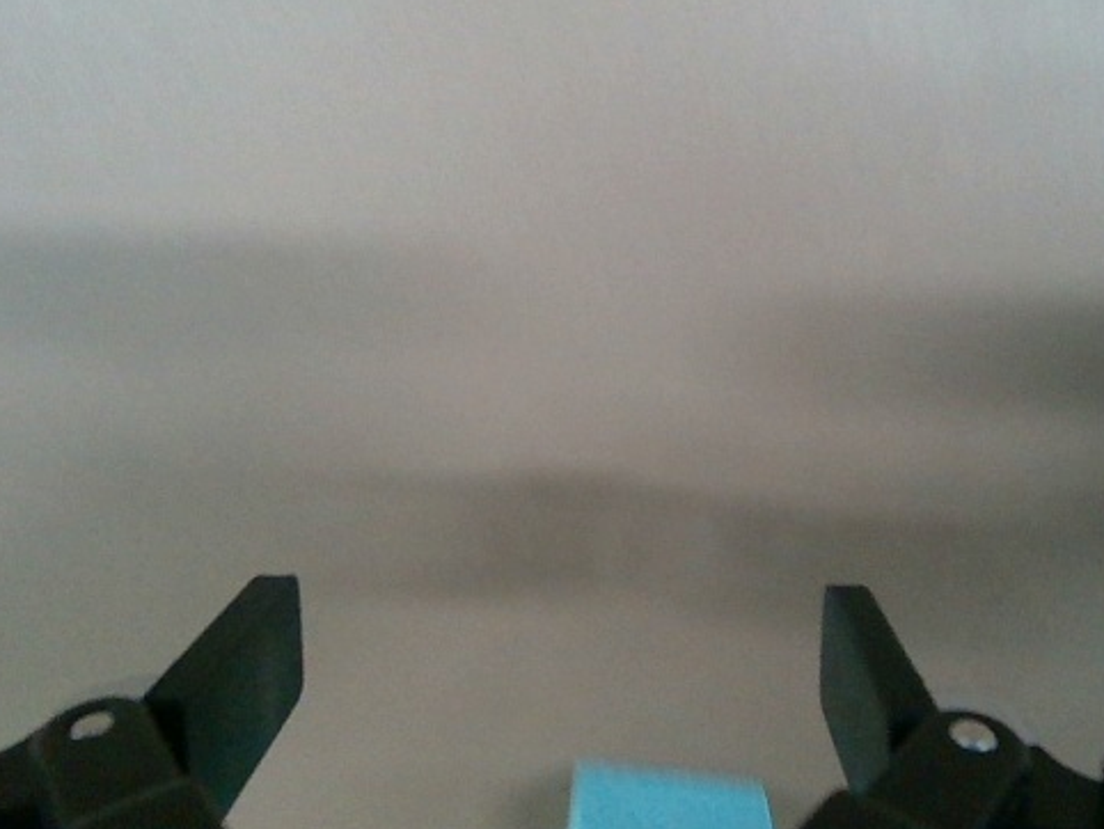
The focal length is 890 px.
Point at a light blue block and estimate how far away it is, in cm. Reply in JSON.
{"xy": [614, 798], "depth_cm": 26.8}
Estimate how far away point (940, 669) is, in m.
0.267
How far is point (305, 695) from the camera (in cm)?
26.8
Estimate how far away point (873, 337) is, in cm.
24.8
